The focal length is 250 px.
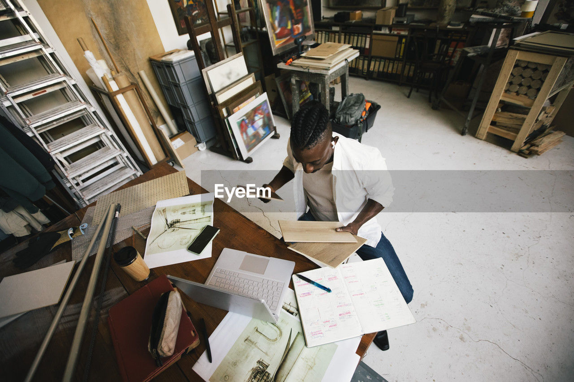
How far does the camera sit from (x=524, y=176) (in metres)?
2.46

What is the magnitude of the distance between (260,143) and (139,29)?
6.04 feet

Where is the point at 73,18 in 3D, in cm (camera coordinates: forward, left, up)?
(238, 202, 164)

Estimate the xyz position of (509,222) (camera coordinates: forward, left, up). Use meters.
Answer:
(2.09, -1.85, -0.26)

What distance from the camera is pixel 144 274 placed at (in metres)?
1.03

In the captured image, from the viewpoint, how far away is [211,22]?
235 centimetres

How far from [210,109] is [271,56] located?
1.45 metres

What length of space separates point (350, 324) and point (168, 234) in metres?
0.90

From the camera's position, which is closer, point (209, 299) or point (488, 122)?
point (209, 299)

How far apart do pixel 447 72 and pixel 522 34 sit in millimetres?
887

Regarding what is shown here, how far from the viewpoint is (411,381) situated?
138cm

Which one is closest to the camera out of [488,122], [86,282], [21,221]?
[86,282]

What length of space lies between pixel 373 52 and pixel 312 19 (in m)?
1.41

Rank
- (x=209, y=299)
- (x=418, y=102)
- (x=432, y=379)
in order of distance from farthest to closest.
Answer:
1. (x=418, y=102)
2. (x=432, y=379)
3. (x=209, y=299)

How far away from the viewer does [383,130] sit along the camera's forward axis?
3.33m

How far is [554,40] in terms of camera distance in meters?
2.24

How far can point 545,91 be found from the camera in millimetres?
2305

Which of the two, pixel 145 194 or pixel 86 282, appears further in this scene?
pixel 145 194

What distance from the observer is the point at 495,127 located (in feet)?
9.23

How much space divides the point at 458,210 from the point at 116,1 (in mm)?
3947

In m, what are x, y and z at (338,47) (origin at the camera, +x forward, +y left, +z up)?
(3.01, -0.61, 1.72)

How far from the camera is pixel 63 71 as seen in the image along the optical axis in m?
2.06

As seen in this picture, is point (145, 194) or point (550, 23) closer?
point (145, 194)
